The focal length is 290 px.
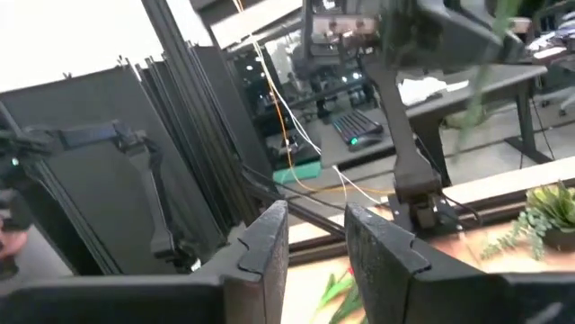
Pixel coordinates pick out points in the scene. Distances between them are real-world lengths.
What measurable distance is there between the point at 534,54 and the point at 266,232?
7.976 feet

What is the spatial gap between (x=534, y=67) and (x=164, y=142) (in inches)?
91.63

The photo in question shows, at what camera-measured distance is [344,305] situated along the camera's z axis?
51.1 centimetres

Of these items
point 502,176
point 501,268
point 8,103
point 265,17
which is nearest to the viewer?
point 501,268

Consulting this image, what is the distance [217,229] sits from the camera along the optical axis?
2.65 m

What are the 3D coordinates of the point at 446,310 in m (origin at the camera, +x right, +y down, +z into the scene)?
(0.025, 0.025, 0.048)

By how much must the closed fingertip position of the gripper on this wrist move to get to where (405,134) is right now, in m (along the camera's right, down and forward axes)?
(0.209, -0.072, 0.458)

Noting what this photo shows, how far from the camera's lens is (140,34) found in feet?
8.29

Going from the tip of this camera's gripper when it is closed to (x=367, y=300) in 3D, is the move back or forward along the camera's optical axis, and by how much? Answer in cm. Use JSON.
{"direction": "back", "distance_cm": 2.5}

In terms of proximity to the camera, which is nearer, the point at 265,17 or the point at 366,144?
the point at 366,144

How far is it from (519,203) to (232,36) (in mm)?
3506

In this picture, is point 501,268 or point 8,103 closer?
point 501,268

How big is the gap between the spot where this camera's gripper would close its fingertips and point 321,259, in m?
0.60

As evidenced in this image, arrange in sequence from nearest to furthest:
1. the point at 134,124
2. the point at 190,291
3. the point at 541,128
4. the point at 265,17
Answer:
the point at 190,291
the point at 134,124
the point at 541,128
the point at 265,17

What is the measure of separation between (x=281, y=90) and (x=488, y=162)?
2312 mm

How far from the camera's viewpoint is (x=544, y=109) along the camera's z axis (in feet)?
9.13

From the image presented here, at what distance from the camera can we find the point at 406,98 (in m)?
1.12

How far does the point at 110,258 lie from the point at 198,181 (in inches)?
35.25

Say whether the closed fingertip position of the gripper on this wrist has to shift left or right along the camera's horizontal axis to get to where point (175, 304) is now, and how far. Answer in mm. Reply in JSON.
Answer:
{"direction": "left", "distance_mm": 25}

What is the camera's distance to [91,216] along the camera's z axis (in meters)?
1.93

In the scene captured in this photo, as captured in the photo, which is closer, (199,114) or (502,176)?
(199,114)

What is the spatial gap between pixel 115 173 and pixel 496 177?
2.24 meters

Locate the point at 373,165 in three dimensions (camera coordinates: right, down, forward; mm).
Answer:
(289, 11, 1051)

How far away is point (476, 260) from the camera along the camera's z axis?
50.9 centimetres

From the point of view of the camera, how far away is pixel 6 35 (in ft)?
6.04

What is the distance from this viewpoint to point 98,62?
217.1 cm

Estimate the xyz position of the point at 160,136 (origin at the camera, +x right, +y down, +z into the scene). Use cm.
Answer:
(-107.5, -20.7, 233.7)
